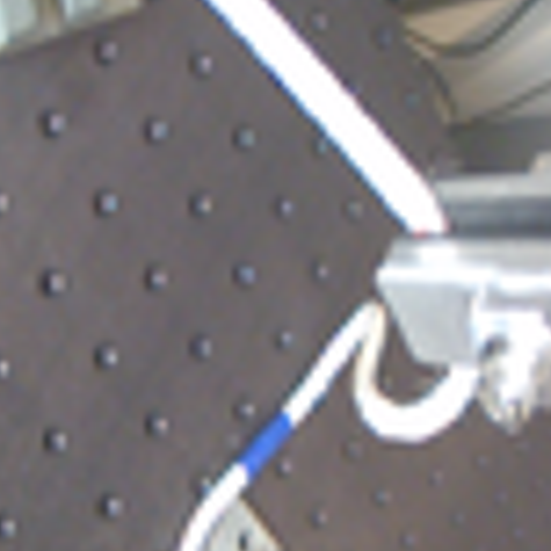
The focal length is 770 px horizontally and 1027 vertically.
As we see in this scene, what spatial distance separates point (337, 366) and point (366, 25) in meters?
0.100

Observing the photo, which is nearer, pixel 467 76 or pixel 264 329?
pixel 264 329

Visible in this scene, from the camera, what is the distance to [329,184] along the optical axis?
0.286 metres

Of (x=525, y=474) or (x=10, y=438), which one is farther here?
(x=525, y=474)

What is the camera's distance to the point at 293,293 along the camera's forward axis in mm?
276

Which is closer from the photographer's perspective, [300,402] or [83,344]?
[83,344]

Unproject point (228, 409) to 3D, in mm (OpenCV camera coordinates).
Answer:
(-16, 34, 260)

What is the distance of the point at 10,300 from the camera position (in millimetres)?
211

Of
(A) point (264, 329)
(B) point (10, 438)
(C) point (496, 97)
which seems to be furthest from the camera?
(C) point (496, 97)

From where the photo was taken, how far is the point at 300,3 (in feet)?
0.903

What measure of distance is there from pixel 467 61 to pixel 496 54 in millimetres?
38

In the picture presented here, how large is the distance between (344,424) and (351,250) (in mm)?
50

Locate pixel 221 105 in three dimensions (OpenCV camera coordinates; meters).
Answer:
(-0.018, -0.043, 0.255)

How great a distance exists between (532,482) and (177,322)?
22.2cm

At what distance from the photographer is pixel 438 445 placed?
12.97 inches

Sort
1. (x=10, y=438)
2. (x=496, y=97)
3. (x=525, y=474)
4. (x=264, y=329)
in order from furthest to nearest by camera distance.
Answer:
1. (x=496, y=97)
2. (x=525, y=474)
3. (x=264, y=329)
4. (x=10, y=438)

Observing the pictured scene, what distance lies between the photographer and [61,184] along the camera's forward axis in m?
0.220

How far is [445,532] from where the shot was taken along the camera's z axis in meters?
0.336

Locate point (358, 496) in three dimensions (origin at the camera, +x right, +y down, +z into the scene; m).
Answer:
(0.033, 0.066, 0.300)

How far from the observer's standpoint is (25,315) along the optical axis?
0.703 ft

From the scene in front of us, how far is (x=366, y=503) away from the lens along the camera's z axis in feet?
0.994

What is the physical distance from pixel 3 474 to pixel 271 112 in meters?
0.129
